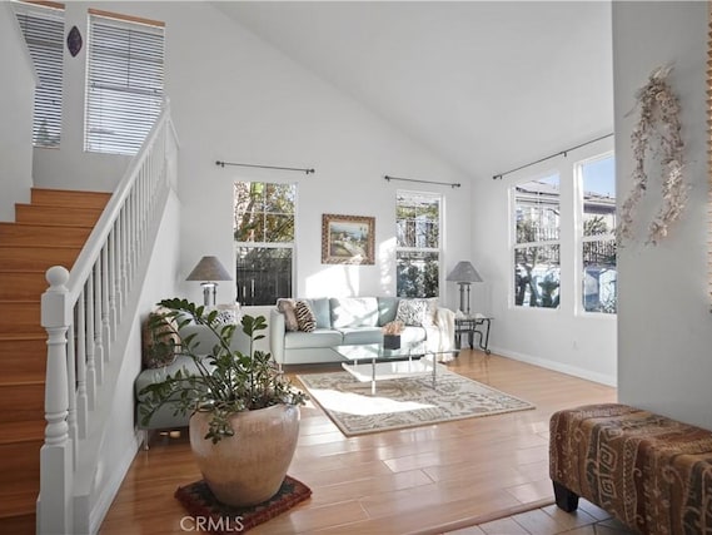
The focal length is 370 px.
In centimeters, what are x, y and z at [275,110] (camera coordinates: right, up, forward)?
(-111, 214, 503)

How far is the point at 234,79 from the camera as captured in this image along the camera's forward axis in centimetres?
485

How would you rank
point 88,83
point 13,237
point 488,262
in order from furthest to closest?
point 488,262 → point 88,83 → point 13,237

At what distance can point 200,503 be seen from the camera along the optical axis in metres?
1.75

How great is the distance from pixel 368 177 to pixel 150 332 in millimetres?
3882

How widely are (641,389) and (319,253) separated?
12.7ft

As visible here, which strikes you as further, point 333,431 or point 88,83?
point 88,83

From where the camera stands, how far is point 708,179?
1746 millimetres

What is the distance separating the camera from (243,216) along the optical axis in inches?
194

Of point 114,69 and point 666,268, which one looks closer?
point 666,268

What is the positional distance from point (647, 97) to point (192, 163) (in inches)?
177

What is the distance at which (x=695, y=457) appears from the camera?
1384 millimetres

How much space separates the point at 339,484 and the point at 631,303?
6.11ft

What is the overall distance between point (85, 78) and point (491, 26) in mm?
4567

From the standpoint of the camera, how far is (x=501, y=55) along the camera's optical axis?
12.3 feet

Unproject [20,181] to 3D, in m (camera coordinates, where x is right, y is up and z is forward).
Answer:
(-2.84, 0.73, 3.01)

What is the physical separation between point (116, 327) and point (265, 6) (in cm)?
415

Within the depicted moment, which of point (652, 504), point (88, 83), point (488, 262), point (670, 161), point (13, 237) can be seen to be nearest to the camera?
point (652, 504)

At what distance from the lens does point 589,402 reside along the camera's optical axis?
11.1 feet

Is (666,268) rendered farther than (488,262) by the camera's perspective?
No

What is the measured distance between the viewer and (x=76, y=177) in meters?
4.18

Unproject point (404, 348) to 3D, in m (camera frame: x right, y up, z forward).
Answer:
(0.48, -0.82, 3.74)

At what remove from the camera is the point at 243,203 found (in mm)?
4926
